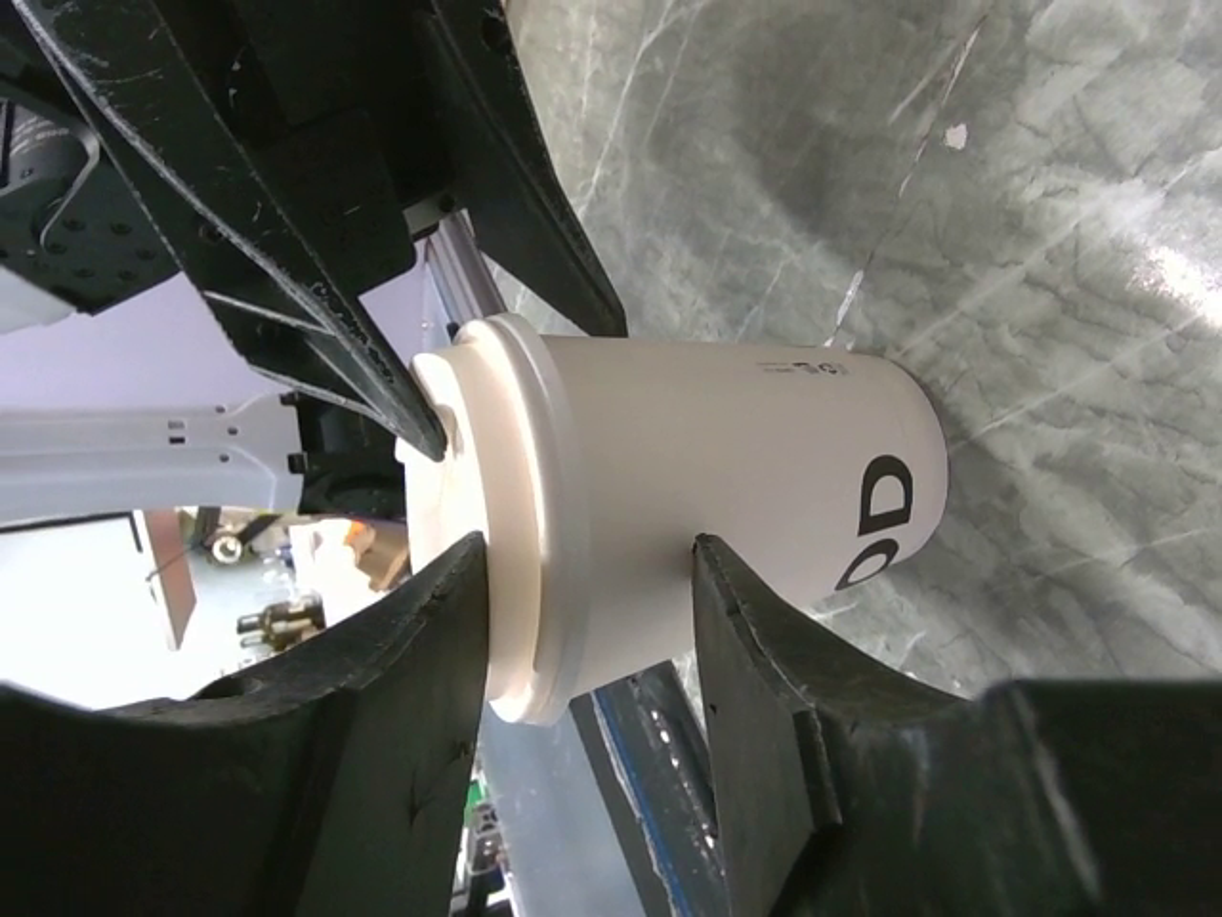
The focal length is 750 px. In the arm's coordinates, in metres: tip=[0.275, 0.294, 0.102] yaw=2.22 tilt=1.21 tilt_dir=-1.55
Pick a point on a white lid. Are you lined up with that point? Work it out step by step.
White lid: at (506, 478)
Where the gripper would land if lowered straight down: (827, 505)
Offset right in the image ~ -0.002 m
Offset up in the image ~ 0.015 m
Image right, in the arm's axes = (cos(yaw), sin(yaw)) = (cos(2.22), sin(2.22)) = (-0.605, 0.797)
Image up, in the arm's axes = (-sin(yaw), cos(yaw)) = (-0.797, -0.605)
Move = offset right * image right + offset up * image up = -0.002 * (-0.605, 0.797) + 0.015 * (-0.797, -0.605) = (-0.011, -0.011) m
Goal = tip + move = (0.275, 0.294) + (-0.011, -0.011) = (0.264, 0.283) m
Length of the move = sqrt((-0.011)**2 + (-0.011)**2) = 0.016 m
Lined up (within 0.02 m)? 0.016 < 0.02, so yes
